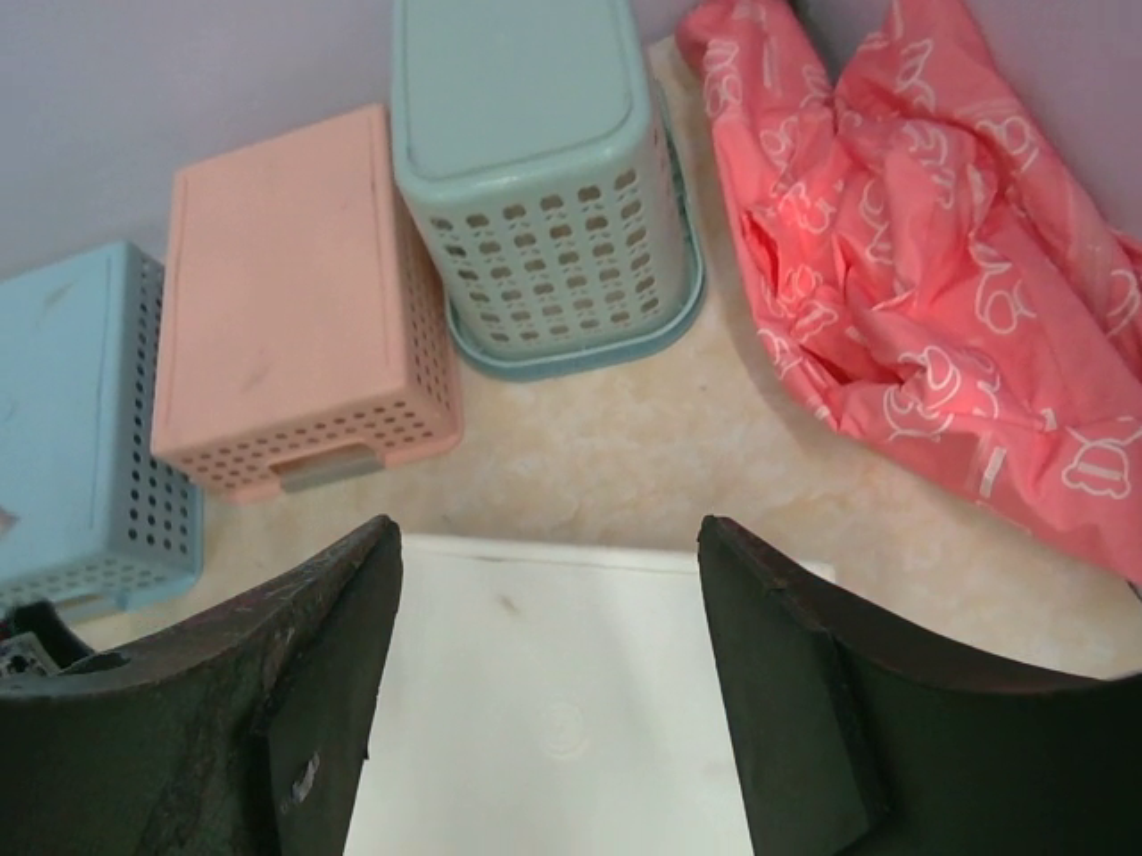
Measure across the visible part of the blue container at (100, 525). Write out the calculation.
Physical size ~ 28.6 cm
Edges: (100, 248), (100, 612)
Size in the image = 612 - 248 = 364 px
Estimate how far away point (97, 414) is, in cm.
49.4
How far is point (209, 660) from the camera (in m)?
0.072
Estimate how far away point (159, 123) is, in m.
0.569
